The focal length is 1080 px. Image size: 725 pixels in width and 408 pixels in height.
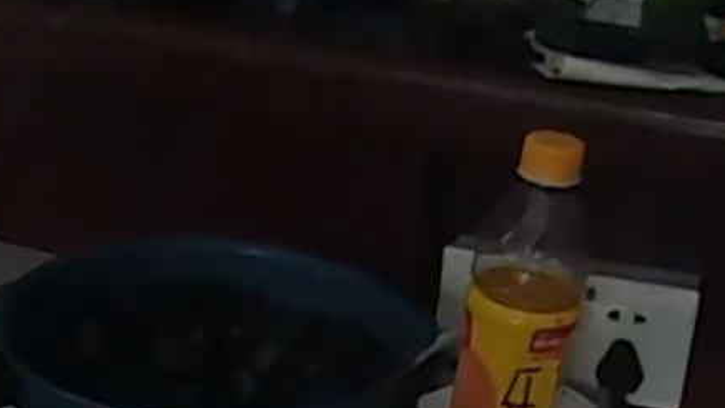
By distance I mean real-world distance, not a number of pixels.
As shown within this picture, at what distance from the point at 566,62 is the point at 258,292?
0.236 metres

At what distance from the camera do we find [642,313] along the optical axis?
75.7cm

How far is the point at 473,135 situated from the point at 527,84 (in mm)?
63

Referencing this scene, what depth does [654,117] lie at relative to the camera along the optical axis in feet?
2.221

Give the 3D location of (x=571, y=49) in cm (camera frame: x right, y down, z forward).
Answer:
(13.2, -9.8, 70.0)

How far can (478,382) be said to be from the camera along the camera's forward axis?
23.27 inches

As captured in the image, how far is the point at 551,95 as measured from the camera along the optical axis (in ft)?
2.270

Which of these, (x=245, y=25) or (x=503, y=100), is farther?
(x=245, y=25)

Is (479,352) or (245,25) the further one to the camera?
(245,25)

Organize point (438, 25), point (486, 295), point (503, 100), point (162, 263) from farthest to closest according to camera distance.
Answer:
point (438, 25), point (503, 100), point (162, 263), point (486, 295)

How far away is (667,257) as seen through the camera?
75.4cm

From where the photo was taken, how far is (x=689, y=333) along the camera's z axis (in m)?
0.750

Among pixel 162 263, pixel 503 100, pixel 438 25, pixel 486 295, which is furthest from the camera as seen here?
pixel 438 25

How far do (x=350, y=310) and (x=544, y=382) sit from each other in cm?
14.1

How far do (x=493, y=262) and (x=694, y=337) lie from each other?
21.9 cm

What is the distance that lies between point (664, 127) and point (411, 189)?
16.7 centimetres

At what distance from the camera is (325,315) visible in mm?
660

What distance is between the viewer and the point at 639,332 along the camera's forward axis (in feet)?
2.494

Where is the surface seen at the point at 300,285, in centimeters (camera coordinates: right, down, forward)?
(-3.9, 5.0, 66.6)

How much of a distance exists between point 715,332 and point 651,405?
72 millimetres

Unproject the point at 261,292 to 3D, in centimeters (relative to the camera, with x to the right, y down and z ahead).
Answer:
(-6.2, 5.4, 66.2)

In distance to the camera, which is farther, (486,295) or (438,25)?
(438,25)

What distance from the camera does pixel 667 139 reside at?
0.685m
